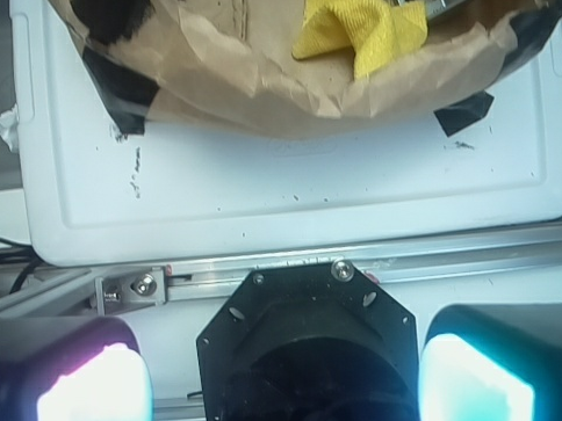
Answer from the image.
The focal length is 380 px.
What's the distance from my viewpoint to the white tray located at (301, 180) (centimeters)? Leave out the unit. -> 30.5
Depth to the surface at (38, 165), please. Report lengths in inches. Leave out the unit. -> 12.4
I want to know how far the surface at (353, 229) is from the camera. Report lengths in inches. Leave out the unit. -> 12.0
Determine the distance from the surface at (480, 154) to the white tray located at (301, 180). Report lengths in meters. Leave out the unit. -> 0.144
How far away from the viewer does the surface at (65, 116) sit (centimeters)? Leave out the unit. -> 31.3
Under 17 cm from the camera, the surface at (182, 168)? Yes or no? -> no
